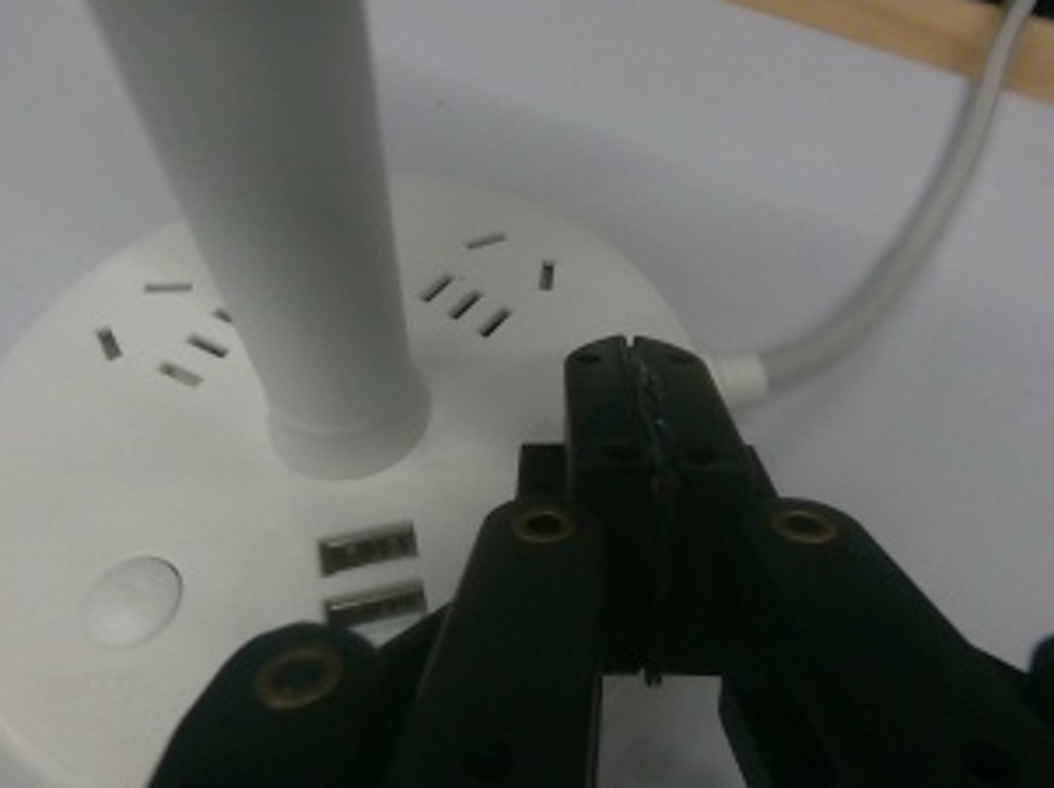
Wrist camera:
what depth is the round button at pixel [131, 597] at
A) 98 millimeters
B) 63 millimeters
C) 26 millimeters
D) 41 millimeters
A)
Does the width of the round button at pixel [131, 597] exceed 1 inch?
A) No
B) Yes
A)
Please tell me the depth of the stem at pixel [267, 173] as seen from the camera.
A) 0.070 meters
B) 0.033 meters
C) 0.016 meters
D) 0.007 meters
A)
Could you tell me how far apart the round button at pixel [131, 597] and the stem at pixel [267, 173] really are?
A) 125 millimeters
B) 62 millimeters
B)
